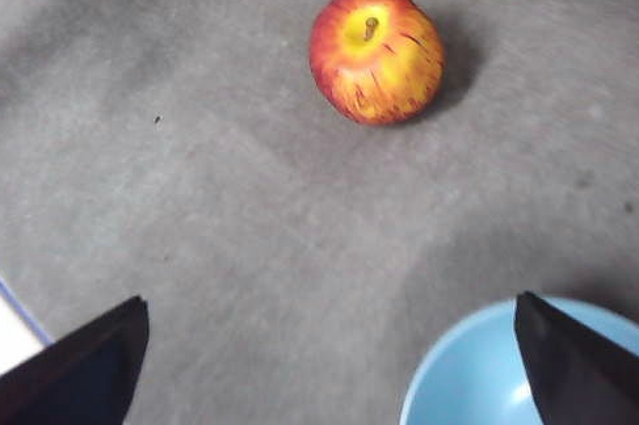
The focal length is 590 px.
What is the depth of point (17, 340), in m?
0.389
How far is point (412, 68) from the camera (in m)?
0.310
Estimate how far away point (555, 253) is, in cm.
30.3
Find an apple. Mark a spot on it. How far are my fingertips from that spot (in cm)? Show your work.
Where the fingertips would meet: pixel (336, 313), depth ≈ 12.3 cm
Apple: pixel (377, 54), depth ≈ 30.8 cm
Ahead = object depth - fingertip depth = 30.8 - 12.3 = 18.5 cm
Right of the fingertips ≈ 2.3 cm
Down from the fingertips ≈ -9.1 cm
Total distance = √(ahead² + right² + down²) = √(18.5² + 2.3² + (-9.1)²) = 20.7 cm
